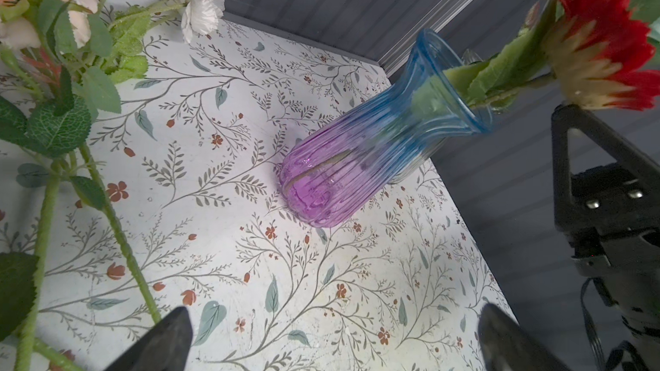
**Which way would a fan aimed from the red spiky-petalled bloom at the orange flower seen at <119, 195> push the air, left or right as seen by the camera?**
left

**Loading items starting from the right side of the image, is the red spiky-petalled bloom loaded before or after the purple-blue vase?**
before

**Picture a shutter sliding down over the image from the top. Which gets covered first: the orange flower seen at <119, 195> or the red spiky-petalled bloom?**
the red spiky-petalled bloom

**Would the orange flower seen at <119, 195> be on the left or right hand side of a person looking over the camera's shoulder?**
left

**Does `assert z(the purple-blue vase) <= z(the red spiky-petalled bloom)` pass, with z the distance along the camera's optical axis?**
no

